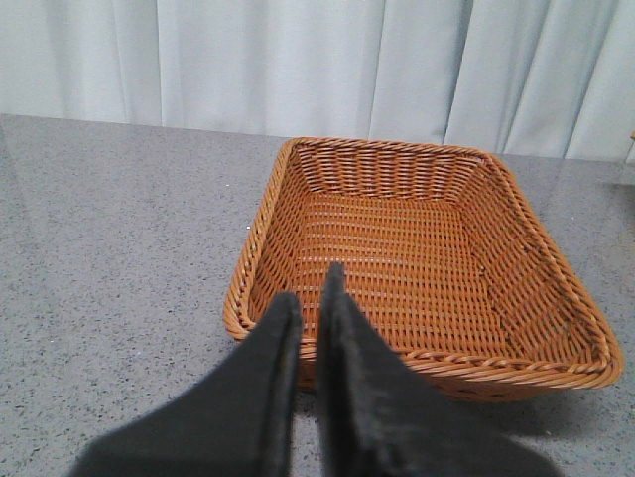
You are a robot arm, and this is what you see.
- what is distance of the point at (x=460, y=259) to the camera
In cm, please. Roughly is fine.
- approx. 47 centimeters
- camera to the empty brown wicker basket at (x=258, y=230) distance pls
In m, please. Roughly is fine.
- approx. 0.38 meters
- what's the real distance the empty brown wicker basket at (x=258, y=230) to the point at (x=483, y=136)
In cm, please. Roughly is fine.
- approx. 48 centimeters
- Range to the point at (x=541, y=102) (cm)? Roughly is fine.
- approx. 72 centimeters
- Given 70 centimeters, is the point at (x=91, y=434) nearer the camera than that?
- yes
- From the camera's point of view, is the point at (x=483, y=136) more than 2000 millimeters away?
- no
